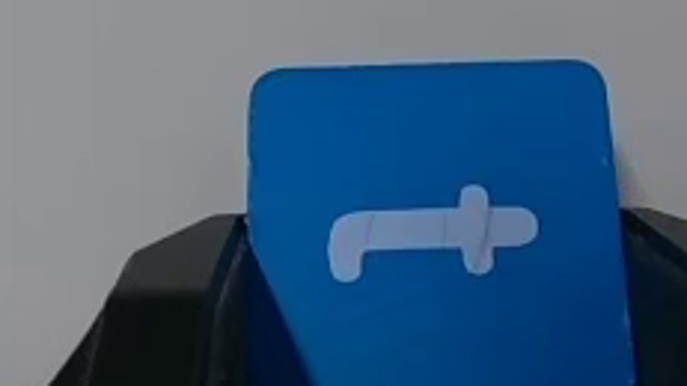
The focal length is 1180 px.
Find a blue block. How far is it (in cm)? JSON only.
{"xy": [432, 200], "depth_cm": 9.4}
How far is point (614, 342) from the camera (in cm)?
8.9
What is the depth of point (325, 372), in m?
0.090
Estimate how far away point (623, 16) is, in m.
0.117
